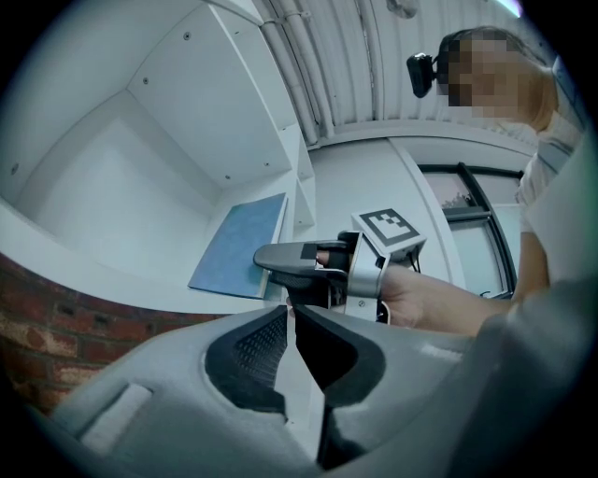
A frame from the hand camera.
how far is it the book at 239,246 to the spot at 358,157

Close to 138.5 centimetres.

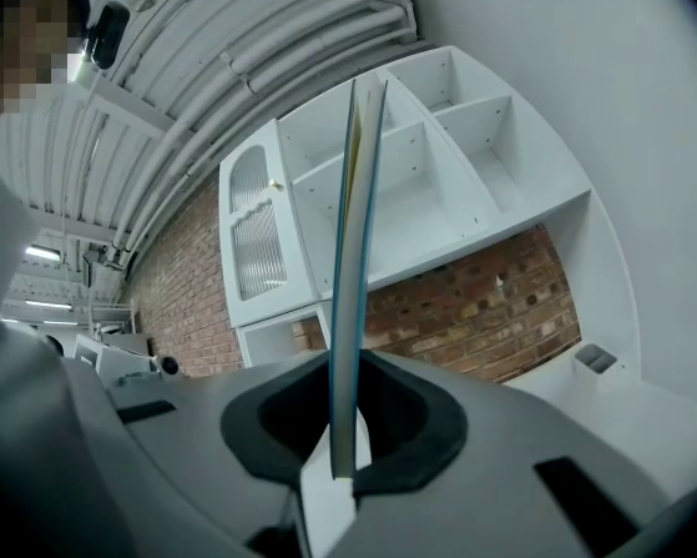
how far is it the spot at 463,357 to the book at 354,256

Close to 67.8 centimetres.

